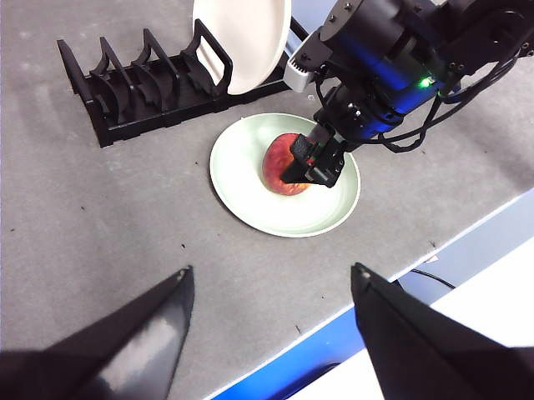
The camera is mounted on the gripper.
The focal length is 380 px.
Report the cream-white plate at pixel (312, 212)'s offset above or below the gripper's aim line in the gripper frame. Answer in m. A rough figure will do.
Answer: down 0.11 meters
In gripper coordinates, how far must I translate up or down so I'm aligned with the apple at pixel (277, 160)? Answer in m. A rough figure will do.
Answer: down 0.04 meters
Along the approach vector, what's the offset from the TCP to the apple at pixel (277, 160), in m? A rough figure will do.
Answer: around 0.34 meters
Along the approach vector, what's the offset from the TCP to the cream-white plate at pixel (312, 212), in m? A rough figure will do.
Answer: around 0.34 meters
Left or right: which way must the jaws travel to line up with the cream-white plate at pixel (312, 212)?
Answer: right
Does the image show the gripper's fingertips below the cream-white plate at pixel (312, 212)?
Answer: yes
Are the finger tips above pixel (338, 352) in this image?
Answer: yes
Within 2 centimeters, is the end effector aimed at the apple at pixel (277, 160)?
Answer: no
